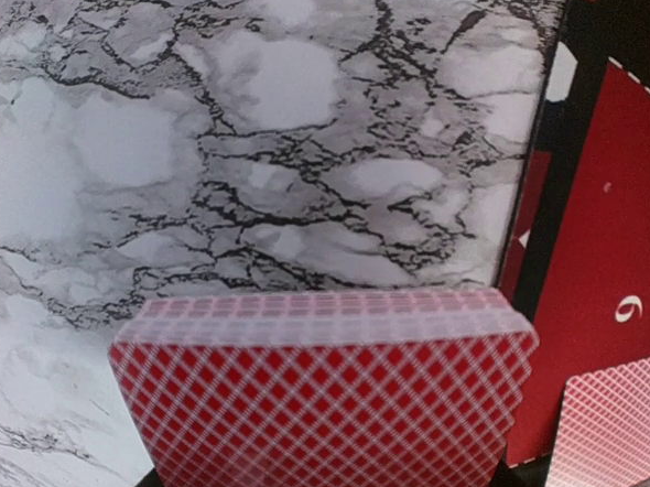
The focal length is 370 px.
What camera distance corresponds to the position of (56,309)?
0.100m

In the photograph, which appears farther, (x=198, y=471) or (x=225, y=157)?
(x=225, y=157)

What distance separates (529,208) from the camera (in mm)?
82

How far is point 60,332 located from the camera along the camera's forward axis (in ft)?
0.340

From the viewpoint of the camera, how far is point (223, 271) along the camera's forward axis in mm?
93

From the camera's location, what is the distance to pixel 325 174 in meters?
0.084

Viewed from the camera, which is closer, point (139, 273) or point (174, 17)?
point (174, 17)

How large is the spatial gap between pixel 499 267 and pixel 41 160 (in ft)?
0.429

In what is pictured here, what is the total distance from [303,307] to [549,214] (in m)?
0.068

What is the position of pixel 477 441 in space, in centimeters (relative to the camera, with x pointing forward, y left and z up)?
(5.1, -2.5, -3.2)

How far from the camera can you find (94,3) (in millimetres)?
70

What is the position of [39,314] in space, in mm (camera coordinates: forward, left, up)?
(102, 100, -24)

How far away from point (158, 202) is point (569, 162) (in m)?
0.104

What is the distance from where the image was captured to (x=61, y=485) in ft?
0.468

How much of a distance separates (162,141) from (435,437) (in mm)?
85

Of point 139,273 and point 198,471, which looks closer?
point 198,471

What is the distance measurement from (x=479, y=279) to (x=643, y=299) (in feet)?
0.210

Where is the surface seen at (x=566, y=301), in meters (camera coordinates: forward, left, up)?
(0.090, -0.069, -0.016)

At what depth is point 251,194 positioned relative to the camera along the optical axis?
0.086 m

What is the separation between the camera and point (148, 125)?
8.1cm

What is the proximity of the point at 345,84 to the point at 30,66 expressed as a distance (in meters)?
0.090
